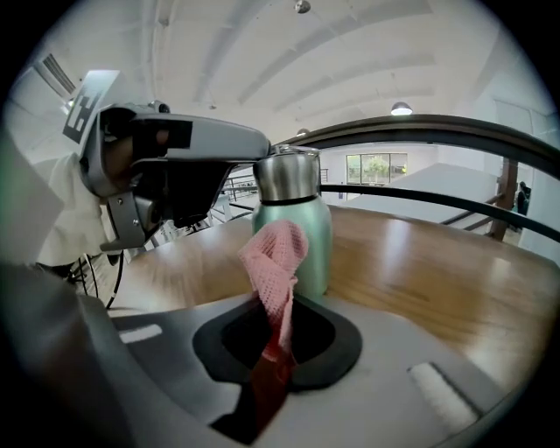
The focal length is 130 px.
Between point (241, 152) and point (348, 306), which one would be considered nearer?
point (348, 306)

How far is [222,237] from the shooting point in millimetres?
321

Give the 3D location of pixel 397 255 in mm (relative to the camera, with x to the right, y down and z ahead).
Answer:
(186, 49, 164)

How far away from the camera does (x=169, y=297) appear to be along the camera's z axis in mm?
142

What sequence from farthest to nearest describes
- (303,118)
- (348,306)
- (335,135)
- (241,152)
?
(303,118) > (335,135) > (241,152) > (348,306)

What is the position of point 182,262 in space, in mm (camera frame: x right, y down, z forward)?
(-191, 76, 225)

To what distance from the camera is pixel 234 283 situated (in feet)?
0.55

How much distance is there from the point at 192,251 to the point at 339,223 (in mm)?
348

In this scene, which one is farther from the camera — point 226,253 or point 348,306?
point 226,253

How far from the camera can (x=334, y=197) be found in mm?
8273

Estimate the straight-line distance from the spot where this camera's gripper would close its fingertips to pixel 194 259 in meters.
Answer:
0.20

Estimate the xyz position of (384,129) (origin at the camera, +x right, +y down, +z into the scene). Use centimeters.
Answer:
(32.4, -29.4, 29.0)

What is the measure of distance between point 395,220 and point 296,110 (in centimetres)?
585.4

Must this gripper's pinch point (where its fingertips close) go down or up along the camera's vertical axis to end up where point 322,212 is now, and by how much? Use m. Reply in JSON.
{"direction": "up", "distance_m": 0.062}

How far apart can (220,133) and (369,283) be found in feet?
0.69

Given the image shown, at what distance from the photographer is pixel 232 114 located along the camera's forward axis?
3.64 metres

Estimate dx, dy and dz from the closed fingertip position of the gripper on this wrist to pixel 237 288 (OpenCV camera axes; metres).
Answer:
(-0.046, 0.030, 0.053)

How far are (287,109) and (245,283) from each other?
593.6 cm

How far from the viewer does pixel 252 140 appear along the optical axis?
0.306 feet

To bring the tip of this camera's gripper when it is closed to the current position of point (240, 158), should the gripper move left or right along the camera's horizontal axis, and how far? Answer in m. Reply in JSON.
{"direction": "left", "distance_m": 0.023}

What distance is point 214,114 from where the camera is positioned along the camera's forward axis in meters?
3.34

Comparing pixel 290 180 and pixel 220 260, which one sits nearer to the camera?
pixel 290 180

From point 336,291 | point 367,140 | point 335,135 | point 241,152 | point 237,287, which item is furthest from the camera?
point 335,135

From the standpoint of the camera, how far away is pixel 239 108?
363.3 centimetres

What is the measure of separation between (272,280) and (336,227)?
252 mm

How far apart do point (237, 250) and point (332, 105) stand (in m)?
6.00

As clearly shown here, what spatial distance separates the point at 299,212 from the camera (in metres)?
0.09
